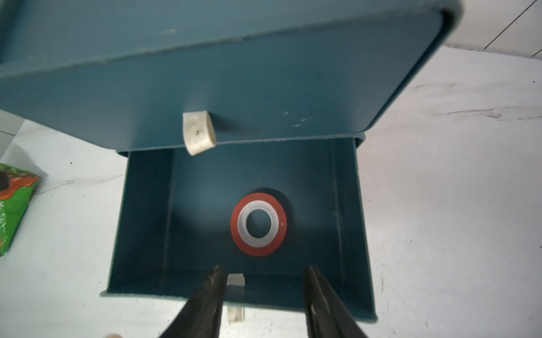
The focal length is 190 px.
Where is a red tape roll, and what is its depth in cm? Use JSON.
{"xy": [251, 250], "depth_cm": 15.7}
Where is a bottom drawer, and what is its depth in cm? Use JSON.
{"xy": [183, 191], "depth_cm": 18.2}
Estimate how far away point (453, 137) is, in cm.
24.8
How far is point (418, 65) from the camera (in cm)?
6.3
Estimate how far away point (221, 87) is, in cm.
7.5
